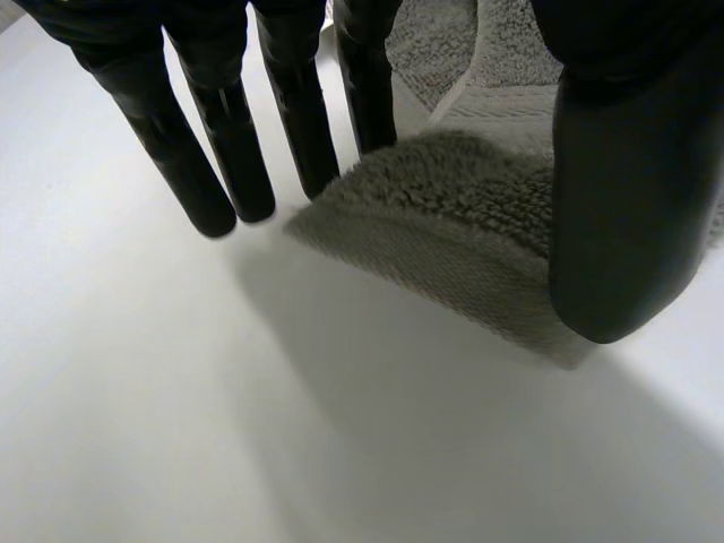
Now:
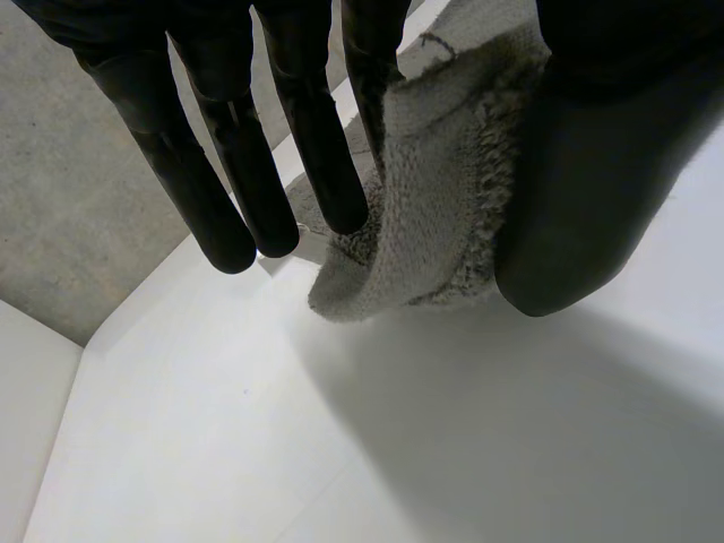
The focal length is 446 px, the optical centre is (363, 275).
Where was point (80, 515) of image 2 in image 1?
out of view
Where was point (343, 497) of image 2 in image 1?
[100, 254]
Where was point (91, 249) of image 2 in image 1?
out of view
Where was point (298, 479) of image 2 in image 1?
[75, 245]
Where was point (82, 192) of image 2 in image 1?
out of view
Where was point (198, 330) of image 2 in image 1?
[12, 134]
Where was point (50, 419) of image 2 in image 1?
out of view
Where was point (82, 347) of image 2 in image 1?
out of view
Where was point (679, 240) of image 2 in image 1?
[331, 115]
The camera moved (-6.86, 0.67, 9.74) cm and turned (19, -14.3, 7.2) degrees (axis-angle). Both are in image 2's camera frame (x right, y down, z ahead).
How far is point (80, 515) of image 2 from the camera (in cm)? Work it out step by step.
Match in image 1: out of view, so can't triangulate
Depth by eye ≈ 28.9 cm
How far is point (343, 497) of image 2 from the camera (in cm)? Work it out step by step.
Match in image 1: (100, 254)
Lens distortion: small
Corrected for the turn = (100, 254) rotated by (-19, 14.3, -7.2) degrees = (233, 425)
Shift in x = 233 − 343 = -110 px
Pixels from centre = 233 − 363 = -130 px
Depth = (focal length × move right − pixels from centre × move ahead) / shift = (446 × (-6.86) − (-130) × 9.74) / (-110) = (-3059.56 − (-1266.2)) / (-110) = -1793.36 / (-110) = 16.3 cm
